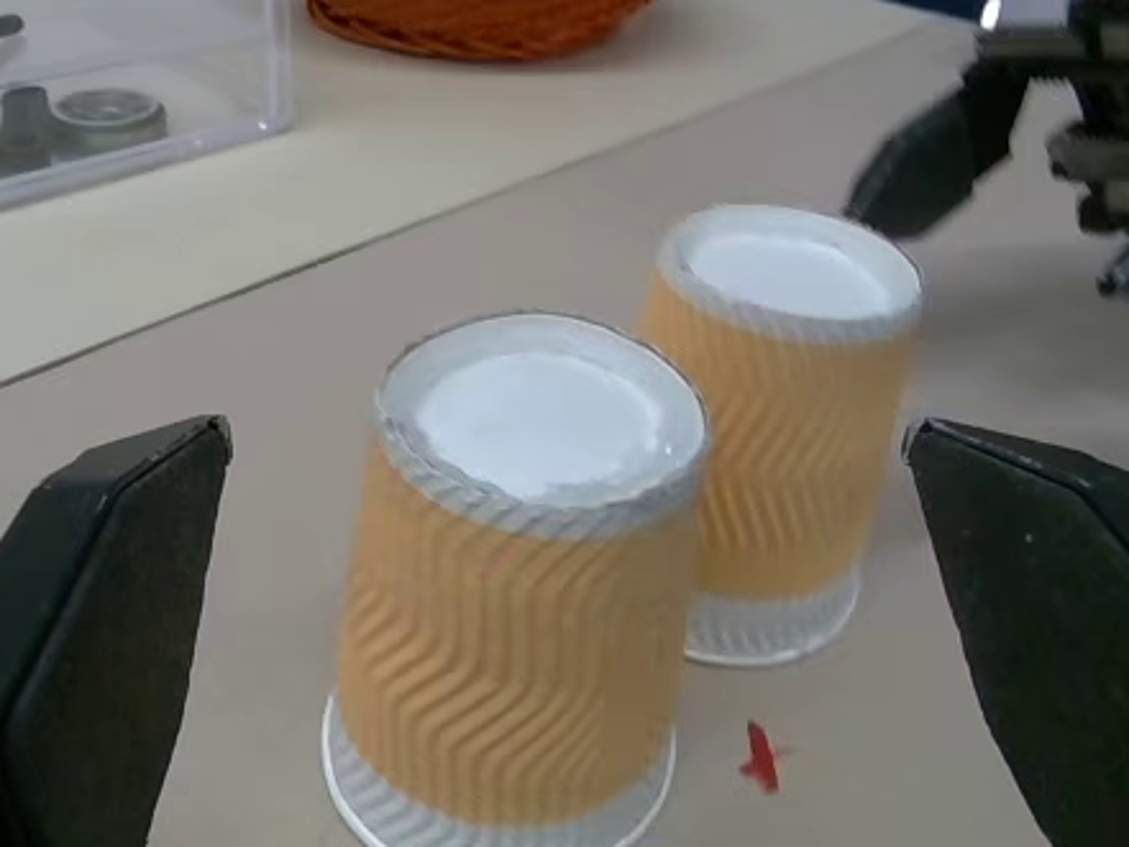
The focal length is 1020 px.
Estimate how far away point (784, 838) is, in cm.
19.1
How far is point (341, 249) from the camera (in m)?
0.382
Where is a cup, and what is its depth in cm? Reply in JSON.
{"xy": [784, 310], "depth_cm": 18.8}
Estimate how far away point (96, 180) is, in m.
0.416
